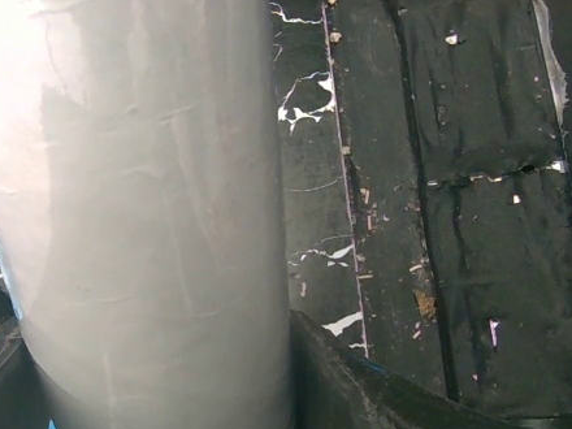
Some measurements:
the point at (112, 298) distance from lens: 8.6 centimeters.
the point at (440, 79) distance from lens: 31.5 centimeters.
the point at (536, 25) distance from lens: 31.1 centimeters.
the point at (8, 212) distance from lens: 8.3 centimeters.
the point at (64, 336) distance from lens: 9.0 centimeters.
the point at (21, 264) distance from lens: 8.7 centimeters.
